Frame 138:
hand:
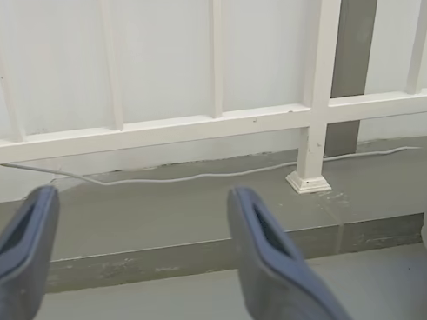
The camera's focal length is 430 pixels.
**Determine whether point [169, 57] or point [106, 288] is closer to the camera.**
point [106, 288]

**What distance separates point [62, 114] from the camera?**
39.5 in

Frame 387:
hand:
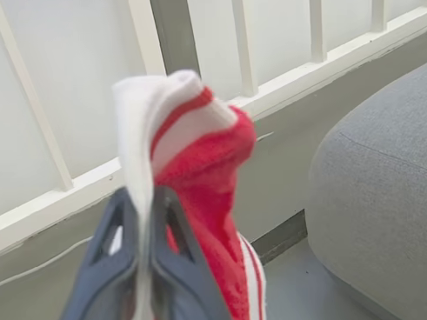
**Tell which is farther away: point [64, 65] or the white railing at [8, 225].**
point [64, 65]

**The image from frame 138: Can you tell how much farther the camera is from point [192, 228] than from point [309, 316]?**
30.0 in

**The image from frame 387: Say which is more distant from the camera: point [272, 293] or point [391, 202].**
point [272, 293]

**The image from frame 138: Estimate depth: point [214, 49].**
30.9 in

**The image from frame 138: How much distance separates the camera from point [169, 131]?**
32.3 in

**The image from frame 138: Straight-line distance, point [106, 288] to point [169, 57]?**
21.7 in

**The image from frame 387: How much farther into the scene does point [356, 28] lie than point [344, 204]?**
21.4 in

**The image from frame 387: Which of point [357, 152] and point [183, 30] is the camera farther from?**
point [183, 30]

